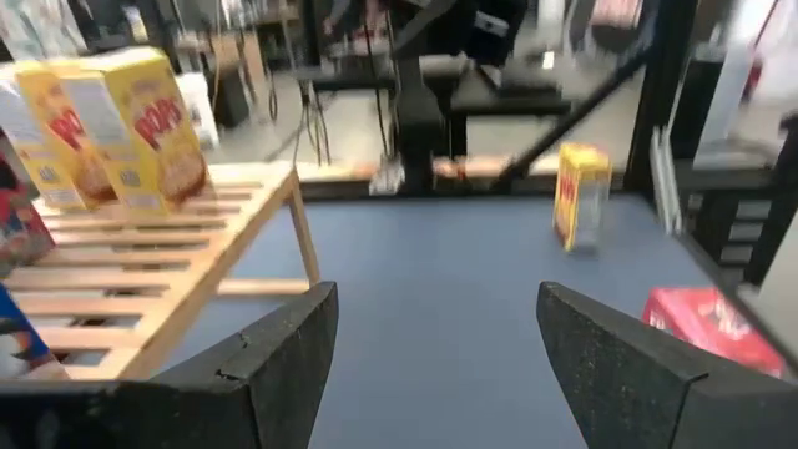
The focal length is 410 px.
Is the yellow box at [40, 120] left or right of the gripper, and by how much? 30.6 centimetres to the left
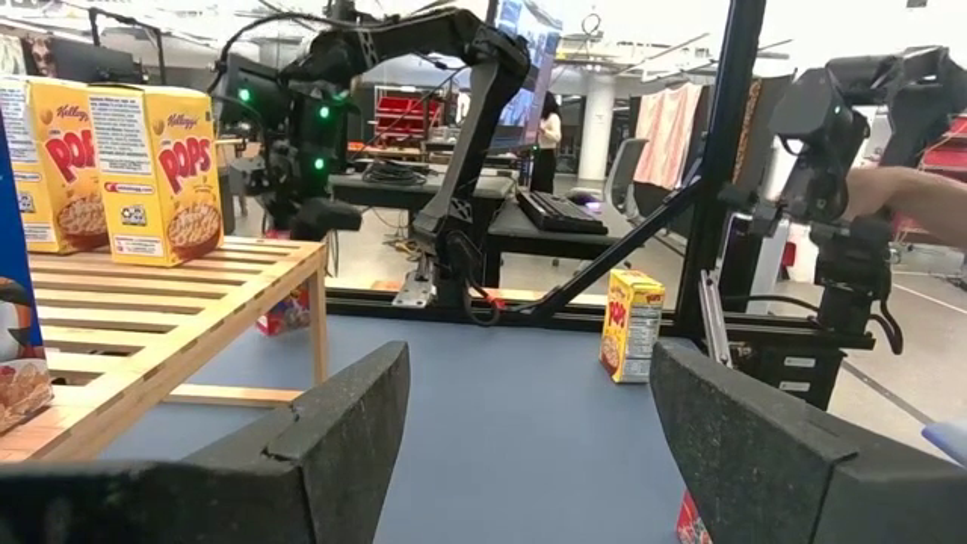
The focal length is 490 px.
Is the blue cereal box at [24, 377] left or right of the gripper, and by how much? 17.5 centimetres to the left
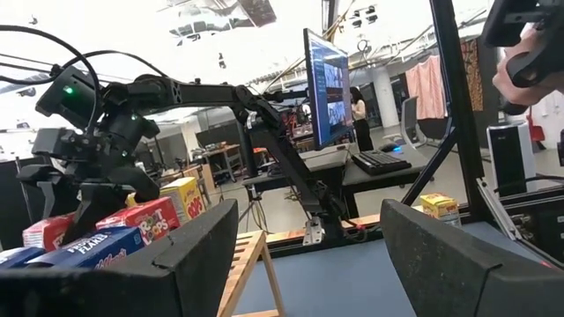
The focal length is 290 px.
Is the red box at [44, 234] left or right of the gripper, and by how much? 28.6 centimetres to the left
